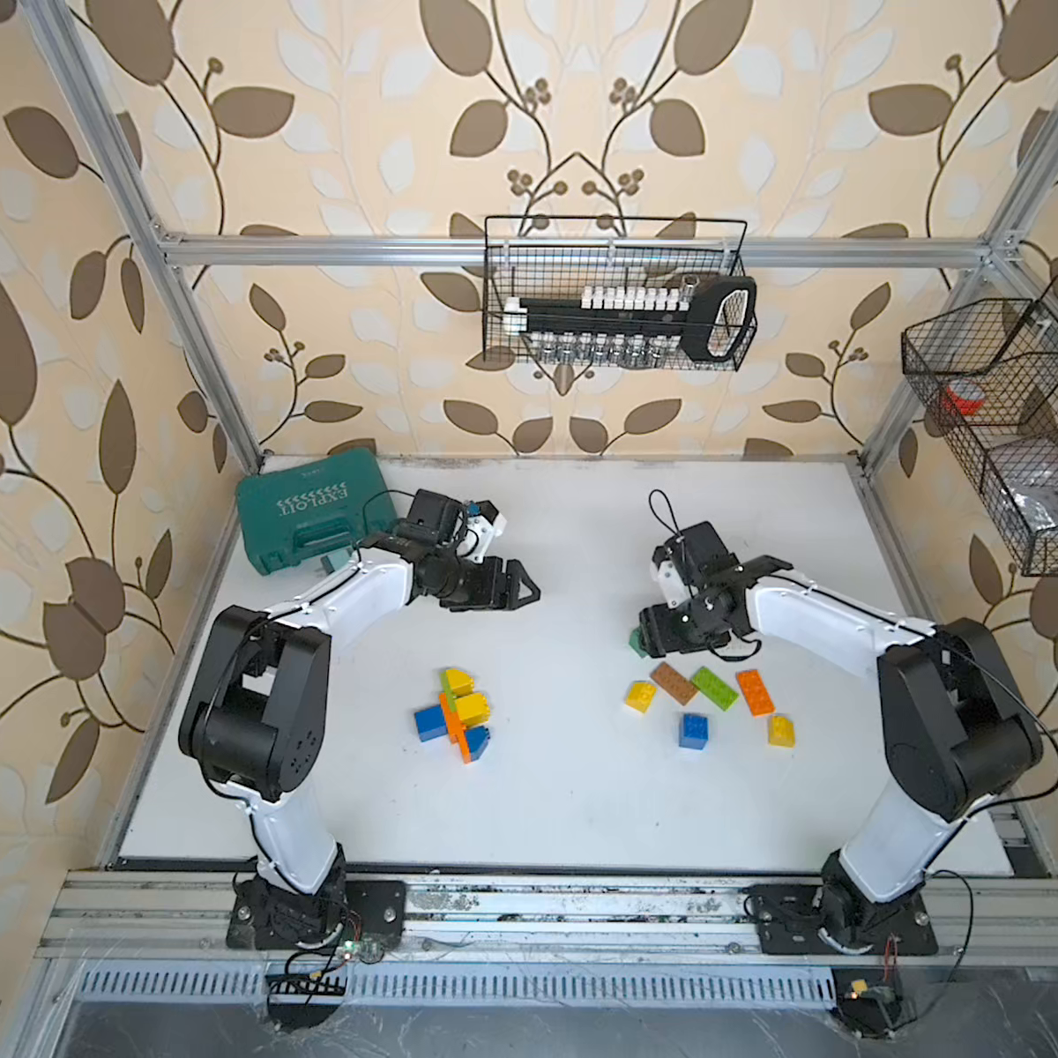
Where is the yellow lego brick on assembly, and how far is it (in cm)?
(473, 709), 89.6 cm
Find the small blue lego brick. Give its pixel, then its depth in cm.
(431, 723), 88.7 cm
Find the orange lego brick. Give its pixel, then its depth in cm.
(458, 730), 87.4 cm
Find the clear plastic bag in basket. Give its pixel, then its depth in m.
(1041, 482), 0.753 m
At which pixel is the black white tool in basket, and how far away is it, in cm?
(614, 324), 86.1 cm
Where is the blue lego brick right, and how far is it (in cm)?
(692, 728), 86.8 cm
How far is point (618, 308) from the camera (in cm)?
83.5
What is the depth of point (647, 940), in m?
0.743
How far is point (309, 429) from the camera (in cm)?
121.2
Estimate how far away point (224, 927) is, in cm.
74.5
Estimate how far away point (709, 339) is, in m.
0.878
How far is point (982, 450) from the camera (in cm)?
71.7
